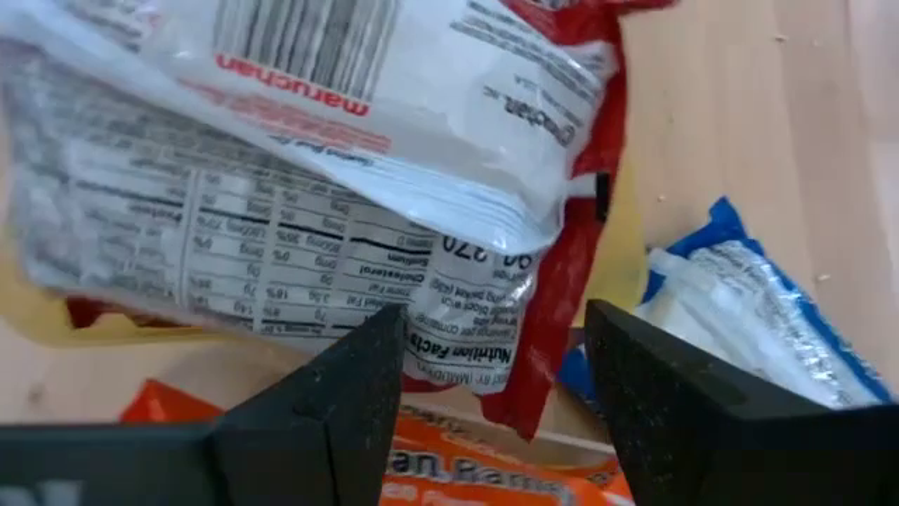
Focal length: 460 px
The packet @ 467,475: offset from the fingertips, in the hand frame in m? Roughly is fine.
left: 0.01 m, down: 0.04 m, back: 0.01 m
